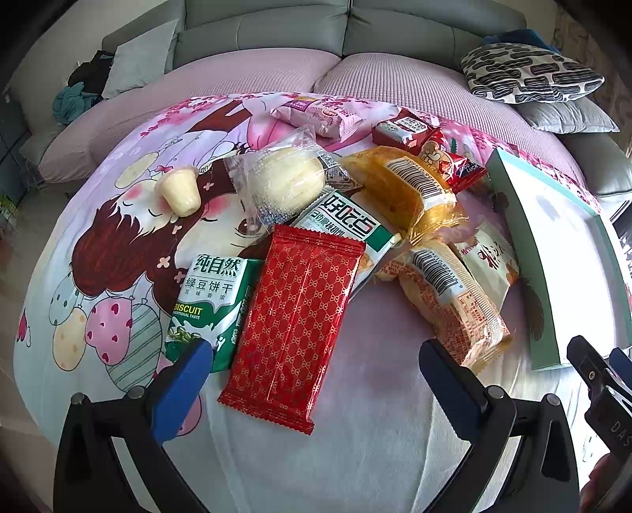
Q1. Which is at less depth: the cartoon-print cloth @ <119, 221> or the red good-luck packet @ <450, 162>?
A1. red good-luck packet

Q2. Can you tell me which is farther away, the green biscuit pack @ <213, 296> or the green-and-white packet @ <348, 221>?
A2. green-and-white packet

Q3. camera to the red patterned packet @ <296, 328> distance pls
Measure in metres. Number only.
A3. 0.134

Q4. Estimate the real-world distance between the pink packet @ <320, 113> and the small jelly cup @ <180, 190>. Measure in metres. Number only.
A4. 0.170

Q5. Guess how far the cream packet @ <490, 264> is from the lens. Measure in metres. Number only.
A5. 0.141

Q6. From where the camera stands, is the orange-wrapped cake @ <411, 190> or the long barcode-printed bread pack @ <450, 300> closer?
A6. long barcode-printed bread pack

